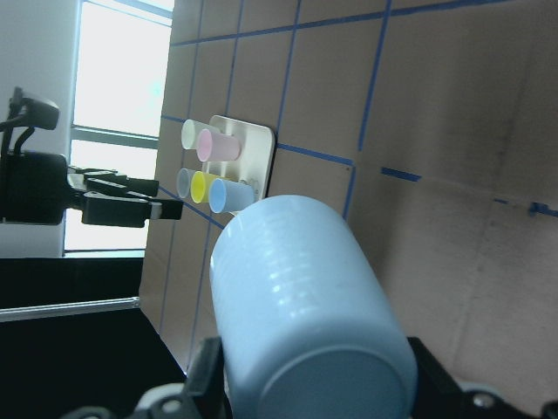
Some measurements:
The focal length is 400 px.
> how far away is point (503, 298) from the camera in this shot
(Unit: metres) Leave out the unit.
0.479
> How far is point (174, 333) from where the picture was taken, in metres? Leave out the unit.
1.270
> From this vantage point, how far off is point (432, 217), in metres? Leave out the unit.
0.558
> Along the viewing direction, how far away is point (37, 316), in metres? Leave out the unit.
1.355
